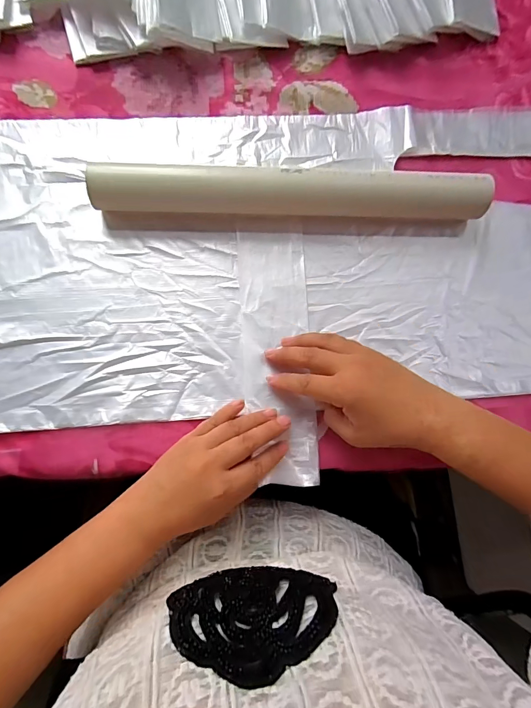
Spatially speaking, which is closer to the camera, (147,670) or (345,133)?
(147,670)

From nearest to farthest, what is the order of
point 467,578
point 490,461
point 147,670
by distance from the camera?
point 147,670
point 490,461
point 467,578

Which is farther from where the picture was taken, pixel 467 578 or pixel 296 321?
pixel 467 578

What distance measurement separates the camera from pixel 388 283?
36.8cm

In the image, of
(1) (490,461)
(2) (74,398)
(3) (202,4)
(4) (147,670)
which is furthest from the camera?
(3) (202,4)

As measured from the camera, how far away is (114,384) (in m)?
0.33

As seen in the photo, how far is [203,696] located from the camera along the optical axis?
0.18m

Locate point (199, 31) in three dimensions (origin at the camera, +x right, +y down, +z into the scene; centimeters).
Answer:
(-6.2, -30.0, 35.9)

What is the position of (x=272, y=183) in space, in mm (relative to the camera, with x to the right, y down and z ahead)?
(6, -150, 337)

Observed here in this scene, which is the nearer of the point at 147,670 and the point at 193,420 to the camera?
the point at 147,670

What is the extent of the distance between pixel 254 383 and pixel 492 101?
378 millimetres

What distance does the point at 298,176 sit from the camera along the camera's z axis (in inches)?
13.18

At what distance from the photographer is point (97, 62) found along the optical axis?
37.0cm

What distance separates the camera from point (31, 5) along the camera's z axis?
1.184 feet

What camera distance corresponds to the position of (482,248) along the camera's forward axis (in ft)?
1.24

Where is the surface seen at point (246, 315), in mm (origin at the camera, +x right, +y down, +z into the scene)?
(-18, -35, 348)

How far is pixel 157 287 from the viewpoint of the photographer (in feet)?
1.14

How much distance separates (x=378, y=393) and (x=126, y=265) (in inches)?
9.81

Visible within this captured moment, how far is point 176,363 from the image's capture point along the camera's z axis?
33.8cm

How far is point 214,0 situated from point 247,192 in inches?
7.75

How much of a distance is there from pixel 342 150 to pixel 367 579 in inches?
15.10

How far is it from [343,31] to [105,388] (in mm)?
413

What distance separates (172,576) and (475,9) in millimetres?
614
